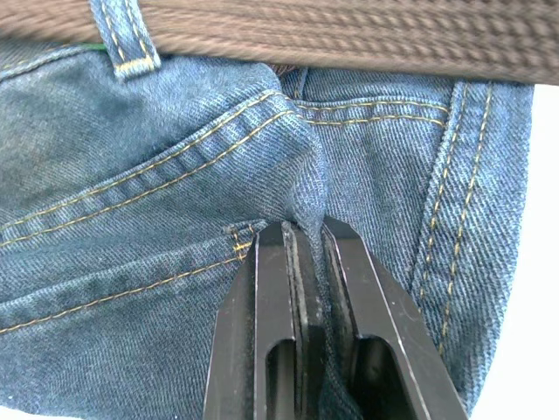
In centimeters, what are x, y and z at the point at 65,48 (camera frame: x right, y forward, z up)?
(-6.7, 10.8, 5.0)

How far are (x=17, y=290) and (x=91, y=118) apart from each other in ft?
0.192

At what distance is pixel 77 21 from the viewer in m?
0.104

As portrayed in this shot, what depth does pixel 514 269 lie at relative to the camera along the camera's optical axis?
7.7 centimetres

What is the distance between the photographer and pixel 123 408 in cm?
9.2

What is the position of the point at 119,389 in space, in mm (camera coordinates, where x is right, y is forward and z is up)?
(-44, 93, -51)

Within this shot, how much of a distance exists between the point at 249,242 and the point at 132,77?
63mm

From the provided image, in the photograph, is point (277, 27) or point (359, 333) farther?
point (277, 27)

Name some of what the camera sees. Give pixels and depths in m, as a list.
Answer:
- belt (349,35): 0.100 m

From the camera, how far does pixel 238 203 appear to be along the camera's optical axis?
0.330ft

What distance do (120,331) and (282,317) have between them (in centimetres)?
6.1

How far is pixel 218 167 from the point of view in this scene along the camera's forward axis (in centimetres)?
9.9

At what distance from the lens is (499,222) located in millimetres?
80

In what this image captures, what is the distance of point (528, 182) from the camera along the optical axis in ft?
0.285

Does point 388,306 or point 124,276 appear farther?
point 124,276

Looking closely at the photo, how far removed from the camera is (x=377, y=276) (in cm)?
6.7

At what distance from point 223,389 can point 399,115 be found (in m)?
0.082
